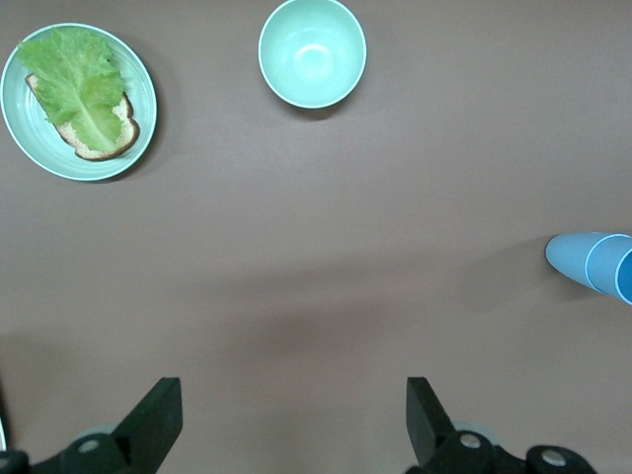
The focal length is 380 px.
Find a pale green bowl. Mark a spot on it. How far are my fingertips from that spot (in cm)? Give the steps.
Where the fingertips would meet: pixel (295, 385), depth ~ 16.4 cm
Pale green bowl: pixel (311, 52), depth ~ 51.6 cm
Ahead = object depth - fingertip depth = 51.6 - 16.4 = 35.2 cm
Right of the fingertips ~ 0.0 cm
Down from the fingertips ~ -31.8 cm
Straight-line distance = sqrt(ahead**2 + right**2 + down**2) = sqrt(35.2**2 + 0.0**2 + (-31.8)**2) = 47.4 cm
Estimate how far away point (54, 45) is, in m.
0.484
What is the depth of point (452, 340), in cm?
59.8
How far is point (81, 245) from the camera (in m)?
0.556
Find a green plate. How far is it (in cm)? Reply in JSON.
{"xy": [21, 124], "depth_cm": 51.2}
